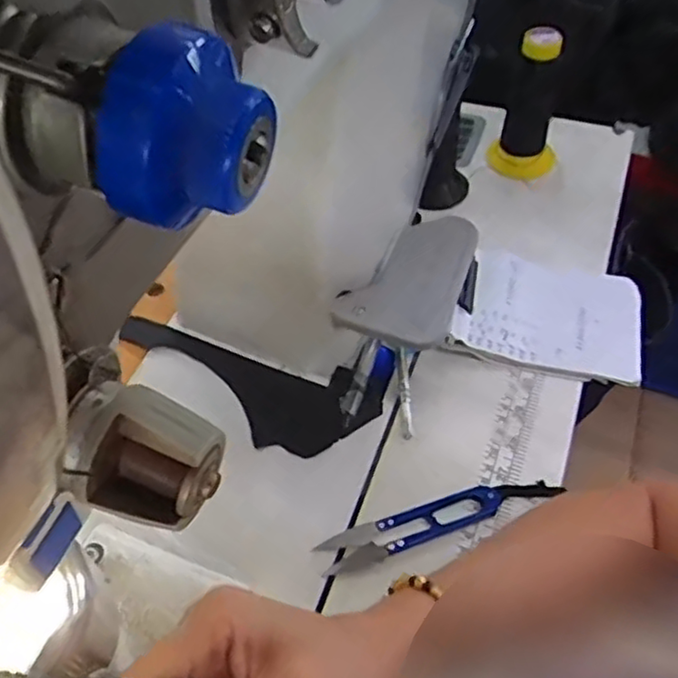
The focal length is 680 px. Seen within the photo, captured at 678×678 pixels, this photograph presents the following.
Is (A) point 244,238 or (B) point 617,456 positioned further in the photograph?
(B) point 617,456

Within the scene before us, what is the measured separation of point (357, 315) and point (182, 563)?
18.3 centimetres

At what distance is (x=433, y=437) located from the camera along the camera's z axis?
1.554ft

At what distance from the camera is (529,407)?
1.616 ft

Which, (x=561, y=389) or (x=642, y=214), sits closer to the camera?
(x=561, y=389)

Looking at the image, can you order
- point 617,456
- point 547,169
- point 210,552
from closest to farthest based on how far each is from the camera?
1. point 210,552
2. point 547,169
3. point 617,456

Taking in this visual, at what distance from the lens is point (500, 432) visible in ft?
1.58

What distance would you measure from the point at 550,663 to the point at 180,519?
34.8 centimetres

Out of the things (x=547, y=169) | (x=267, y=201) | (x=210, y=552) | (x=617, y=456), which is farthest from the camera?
(x=617, y=456)

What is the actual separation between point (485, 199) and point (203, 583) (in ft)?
1.52

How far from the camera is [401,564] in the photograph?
1.376 feet

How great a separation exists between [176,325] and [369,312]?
180 millimetres

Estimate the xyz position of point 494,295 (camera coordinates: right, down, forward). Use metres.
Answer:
(0.123, -0.034, 0.537)

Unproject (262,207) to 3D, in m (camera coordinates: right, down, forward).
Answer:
(-0.043, -0.073, 0.378)

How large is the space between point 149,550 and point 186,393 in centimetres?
11.6

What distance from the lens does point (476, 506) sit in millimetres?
440

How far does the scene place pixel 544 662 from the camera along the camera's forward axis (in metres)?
0.39

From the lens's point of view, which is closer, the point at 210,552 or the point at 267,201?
the point at 267,201

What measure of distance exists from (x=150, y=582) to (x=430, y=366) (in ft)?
0.81

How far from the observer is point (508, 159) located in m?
0.67

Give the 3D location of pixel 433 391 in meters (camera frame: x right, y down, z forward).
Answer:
(0.070, 0.039, 0.503)

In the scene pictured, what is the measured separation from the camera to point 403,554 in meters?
0.42

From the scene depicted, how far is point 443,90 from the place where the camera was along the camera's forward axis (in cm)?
43.2
